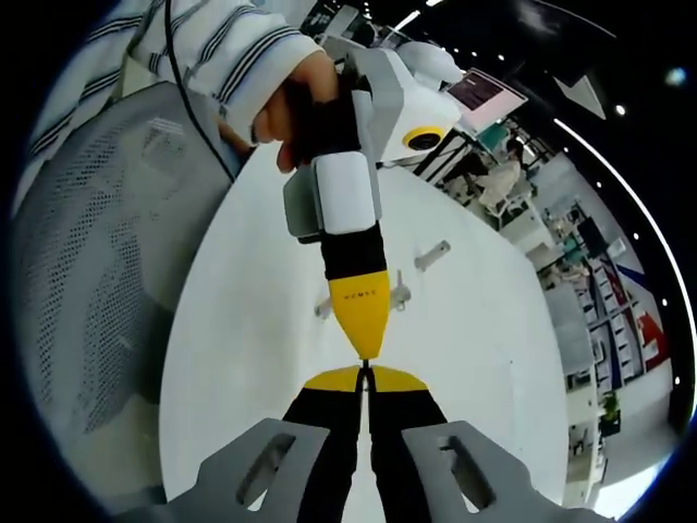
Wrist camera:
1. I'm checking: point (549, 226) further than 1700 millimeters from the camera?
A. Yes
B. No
A
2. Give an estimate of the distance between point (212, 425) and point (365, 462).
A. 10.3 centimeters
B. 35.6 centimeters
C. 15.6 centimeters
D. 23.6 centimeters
C
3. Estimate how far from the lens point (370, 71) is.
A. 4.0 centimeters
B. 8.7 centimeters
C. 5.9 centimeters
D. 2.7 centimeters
B
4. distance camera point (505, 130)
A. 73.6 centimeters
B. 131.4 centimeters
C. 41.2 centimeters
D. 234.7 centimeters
B
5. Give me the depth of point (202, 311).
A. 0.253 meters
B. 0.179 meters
B
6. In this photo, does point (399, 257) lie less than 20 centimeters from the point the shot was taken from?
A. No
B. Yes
A
